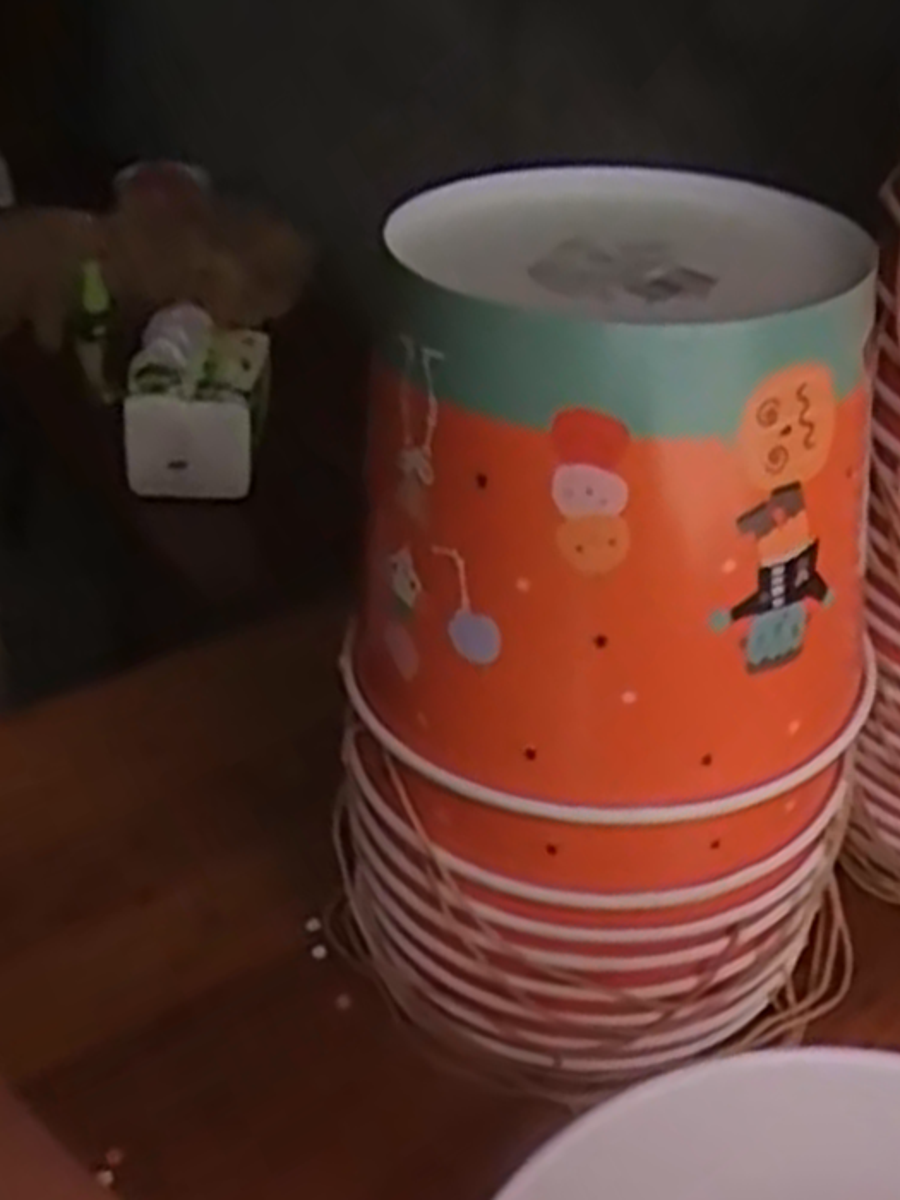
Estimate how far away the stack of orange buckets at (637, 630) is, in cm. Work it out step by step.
Edge pixels: (625, 169), (588, 1104)
Physical span ~ 28.9 cm
Apparent span = sqrt((625 - 588)**2 + (1104 - 169)**2) = 936 px
Focal length ~ 1320 px
Depth = focal length * physical span / apparent span = 1320 * 28.9 / 936 = 40.8 cm
